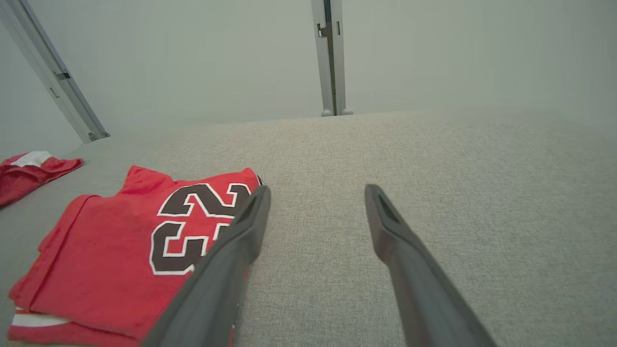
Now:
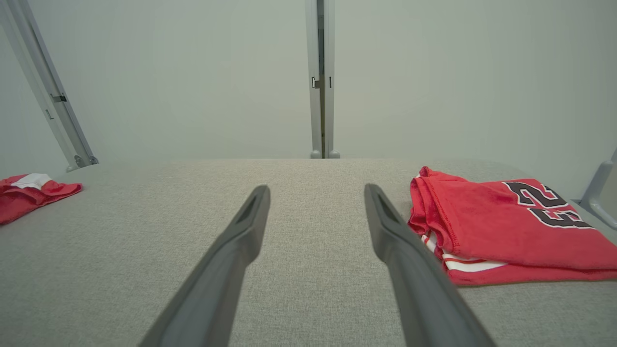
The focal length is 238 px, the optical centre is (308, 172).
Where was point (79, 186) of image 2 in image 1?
[79, 161]
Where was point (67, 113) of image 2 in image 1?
[73, 90]
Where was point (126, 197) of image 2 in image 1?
[122, 169]
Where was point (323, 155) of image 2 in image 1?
[334, 114]
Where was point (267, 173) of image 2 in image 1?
[268, 134]
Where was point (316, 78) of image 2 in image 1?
[322, 24]
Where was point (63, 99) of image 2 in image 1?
[67, 76]
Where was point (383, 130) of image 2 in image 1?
[401, 81]
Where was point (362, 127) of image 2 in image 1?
[377, 80]
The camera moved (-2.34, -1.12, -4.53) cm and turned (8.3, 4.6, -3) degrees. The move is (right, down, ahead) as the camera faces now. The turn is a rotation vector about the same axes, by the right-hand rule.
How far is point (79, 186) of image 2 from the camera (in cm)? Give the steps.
Same point in image 1: (79, 161)
Lens distortion: too large to triangulate
Estimated depth ≈ 44.0 cm
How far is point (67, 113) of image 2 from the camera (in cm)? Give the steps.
Same point in image 1: (73, 90)
Lens distortion: too large to triangulate
Estimated depth ≈ 92.3 cm
